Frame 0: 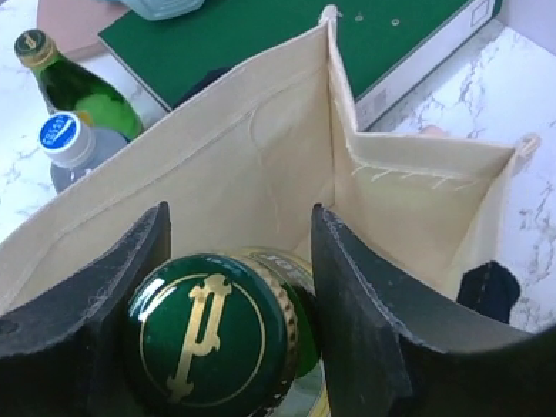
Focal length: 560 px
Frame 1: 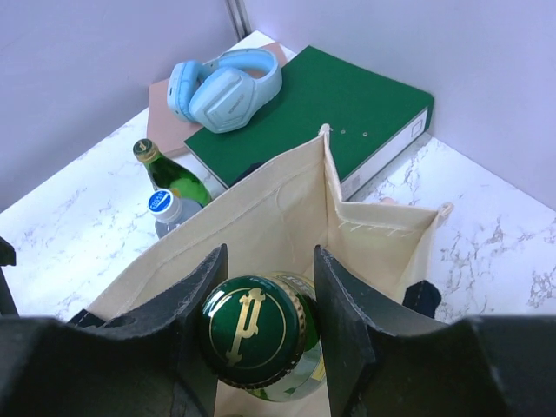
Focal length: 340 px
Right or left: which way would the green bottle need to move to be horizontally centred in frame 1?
Right.
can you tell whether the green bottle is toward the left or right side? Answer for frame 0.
Left.
